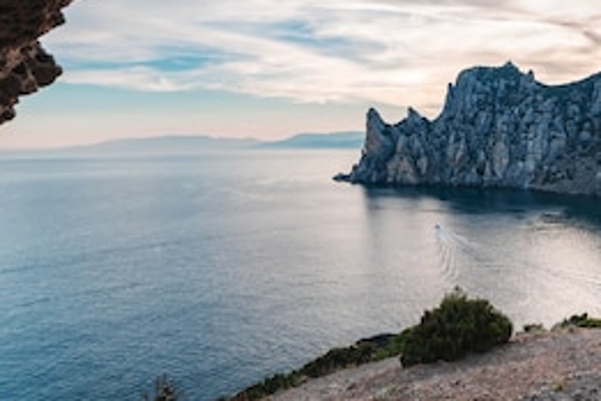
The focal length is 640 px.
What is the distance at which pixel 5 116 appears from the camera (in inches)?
419

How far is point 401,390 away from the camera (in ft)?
87.4

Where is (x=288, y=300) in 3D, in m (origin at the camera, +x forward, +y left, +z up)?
(69.92, 0.73, -10.20)

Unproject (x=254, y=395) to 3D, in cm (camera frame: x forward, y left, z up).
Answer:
(3729, 224, -1048)

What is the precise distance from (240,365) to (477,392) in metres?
31.2

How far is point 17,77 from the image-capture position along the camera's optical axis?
34.9ft

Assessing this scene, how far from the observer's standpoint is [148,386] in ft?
161

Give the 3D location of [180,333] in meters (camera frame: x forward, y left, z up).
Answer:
(60.37, 10.21, -11.39)

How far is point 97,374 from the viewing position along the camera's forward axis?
52522 millimetres

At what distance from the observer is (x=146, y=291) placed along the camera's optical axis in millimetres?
76909

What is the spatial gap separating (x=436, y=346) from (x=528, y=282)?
4520cm

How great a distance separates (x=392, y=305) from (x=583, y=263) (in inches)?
1088

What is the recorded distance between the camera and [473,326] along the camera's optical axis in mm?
30565

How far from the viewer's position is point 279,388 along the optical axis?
37.5 meters

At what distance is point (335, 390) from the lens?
102 ft
